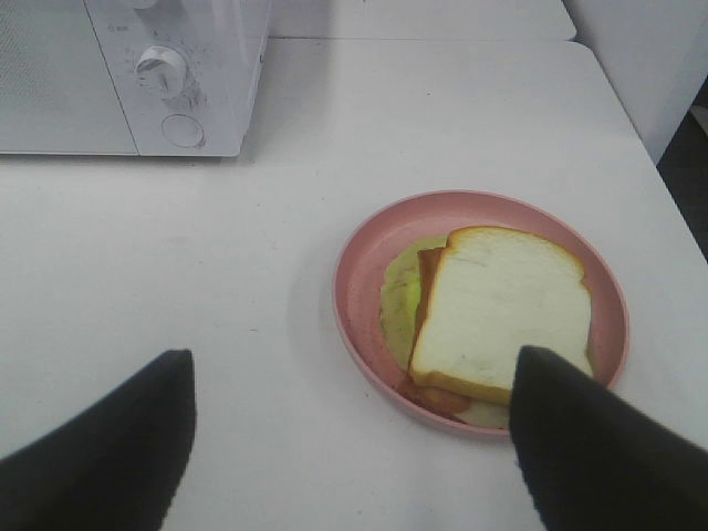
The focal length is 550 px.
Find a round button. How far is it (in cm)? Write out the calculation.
Location: (183, 129)
Opposite edges: (163, 131), (202, 131)
Size in the image = 202 - 163 = 39 px
Real size ≈ 3.5 cm
Distance = focal length * real size / size in the image = 550 * 3.5 / 39 = 49.4 cm
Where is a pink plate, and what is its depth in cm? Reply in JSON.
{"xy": [438, 212], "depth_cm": 46.6}
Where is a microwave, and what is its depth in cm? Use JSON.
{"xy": [104, 76], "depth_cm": 45.1}
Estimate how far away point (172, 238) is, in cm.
46.8
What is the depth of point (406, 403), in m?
0.347
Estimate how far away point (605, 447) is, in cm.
8.4
